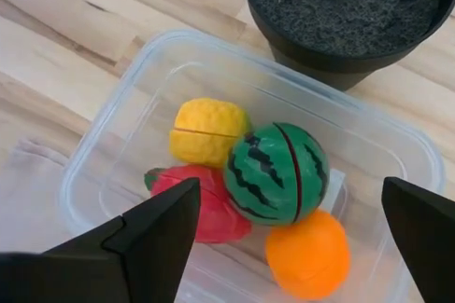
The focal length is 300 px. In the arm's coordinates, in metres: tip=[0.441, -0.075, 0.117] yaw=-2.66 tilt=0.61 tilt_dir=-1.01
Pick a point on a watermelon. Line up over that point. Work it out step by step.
Watermelon: at (277, 172)
Going straight down, the gripper lands at: (293, 197)
Gap right in the picture ≈ -0.008 m
Gap up in the picture ≈ 0.012 m
Picture right, in the arm's axes = (cos(yaw), sin(yaw)) = (cos(-2.66), sin(-2.66)) = (-0.886, -0.463)
Picture up, in the arm's axes = (-sin(yaw), cos(yaw)) = (0.463, -0.886)
Move = gap right * picture right + gap up * picture up = -0.008 * (-0.886, -0.463) + 0.012 * (0.463, -0.886) = (0.013, -0.007) m
Goal = tip + move = (0.441, -0.075) + (0.013, -0.007) = (0.454, -0.082) m
Distance to move = sqrt(0.013^2 + (-0.007)^2) = 0.015 m
Already lined up (within 0.02 m)? 0.015 < 0.02, so yes
